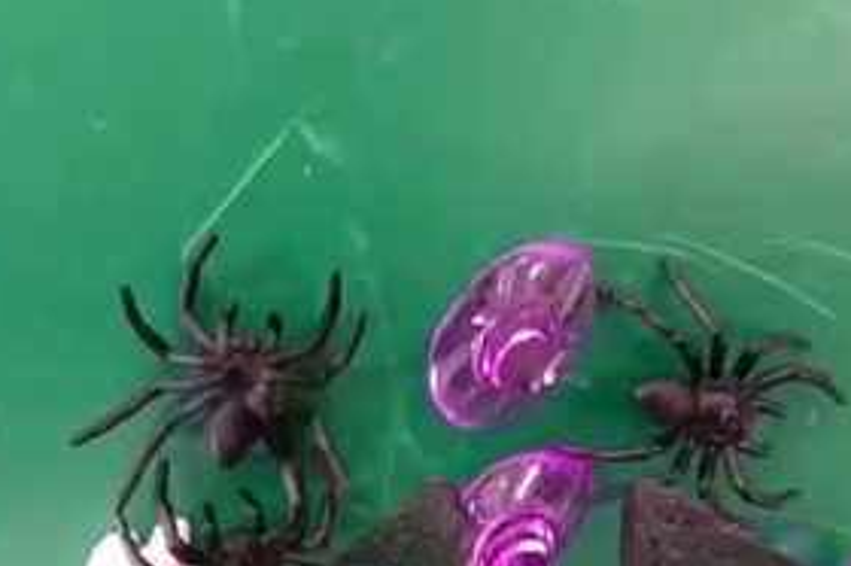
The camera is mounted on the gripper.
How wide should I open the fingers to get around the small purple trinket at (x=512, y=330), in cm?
1.5 centimeters
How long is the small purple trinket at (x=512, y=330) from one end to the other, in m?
0.026 meters
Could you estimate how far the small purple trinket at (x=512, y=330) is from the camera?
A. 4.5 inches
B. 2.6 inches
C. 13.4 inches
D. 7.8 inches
A
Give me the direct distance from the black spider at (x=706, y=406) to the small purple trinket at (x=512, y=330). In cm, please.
2.6 centimeters
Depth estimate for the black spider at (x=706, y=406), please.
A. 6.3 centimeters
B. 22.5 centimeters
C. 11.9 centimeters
C
